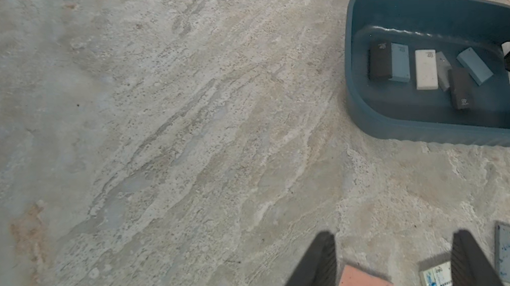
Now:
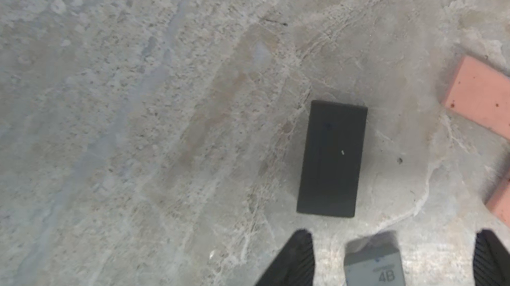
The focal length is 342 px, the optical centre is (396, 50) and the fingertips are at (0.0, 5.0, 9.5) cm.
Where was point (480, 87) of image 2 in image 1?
[354, 283]
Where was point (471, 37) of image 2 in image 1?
[349, 252]
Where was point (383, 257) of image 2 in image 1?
out of view
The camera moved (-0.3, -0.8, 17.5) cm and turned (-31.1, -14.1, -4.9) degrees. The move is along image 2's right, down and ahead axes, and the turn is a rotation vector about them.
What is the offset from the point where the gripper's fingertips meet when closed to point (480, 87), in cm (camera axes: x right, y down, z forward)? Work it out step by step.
In image 1: (354, 283)
Lens distortion: small
Without the rotation = (354, 283) rotated by (31.1, 14.1, 4.9) degrees = (431, 68)
Disparity in x = 431 - 480 = -49 px
Pixels from centre = 431 - 396 = 35 px
Depth = (focal length * move right - pixels from centre * move ahead) / disparity = (342 * (-0.3) - 35 * 17.5) / (-49) = (-102.6 - 612.5) / (-49) = -715.1 / (-49) = 14.6 cm
Right of the camera = (x - centre x) * depth / focal length = (480 - 396) * 14.6 / 342 = 3.6 cm
Down from the camera = (y - centre y) * depth / focal length = (87 - 50) * 14.6 / 342 = 1.6 cm
Offset = (right, down, depth) - fingertips = (3.6, 1.6, 14.6) - (0.0, 5.0, 9.5) = (3.6, -3.4, 5.1) cm
Would the fingertips close on that exact spot? no
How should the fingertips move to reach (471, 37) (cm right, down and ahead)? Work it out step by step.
In image 1: (349, 252)
Lens distortion: small
Without the rotation = (349, 252) rotated by (31.1, 14.1, 4.9) degrees = (429, 45)
Disparity in x = 429 - 471 = -42 px
Pixels from centre = 429 - 396 = 33 px
Depth = (focal length * move right - pixels from centre * move ahead) / disparity = (342 * (-0.3) - 33 * 17.5) / (-42) = (-102.6 - 577.5) / (-42) = -680.1 / (-42) = 16.2 cm
Right of the camera = (x - centre x) * depth / focal length = (471 - 396) * 16.2 / 342 = 3.6 cm
Down from the camera = (y - centre y) * depth / focal length = (37 - 50) * 16.2 / 342 = -0.6 cm
Offset = (right, down, depth) - fingertips = (3.6, -0.6, 16.2) - (0.0, 5.0, 9.5) = (3.6, -5.6, 6.7) cm
Would the fingertips close on that exact spot? no
